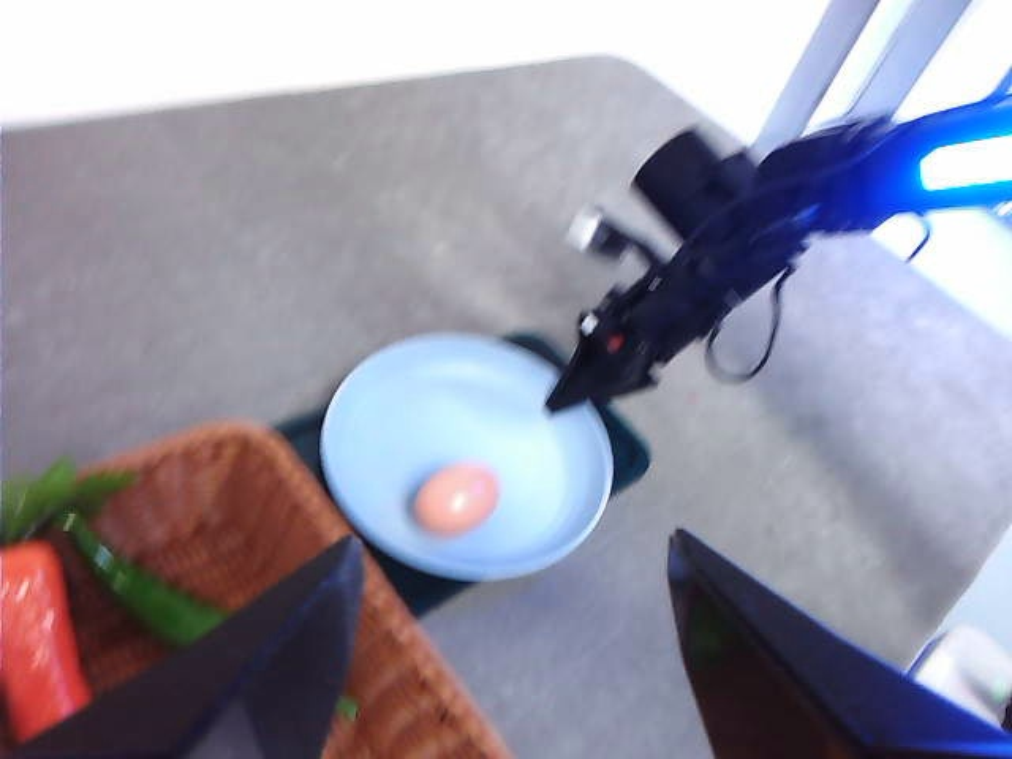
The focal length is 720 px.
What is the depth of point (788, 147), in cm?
43.3
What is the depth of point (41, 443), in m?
0.450
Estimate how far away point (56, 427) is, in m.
0.460
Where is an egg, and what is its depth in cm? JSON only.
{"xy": [456, 500], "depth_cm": 46.8}
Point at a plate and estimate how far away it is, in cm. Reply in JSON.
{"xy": [475, 396], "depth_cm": 57.6}
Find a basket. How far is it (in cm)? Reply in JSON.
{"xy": [237, 505], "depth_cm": 43.6}
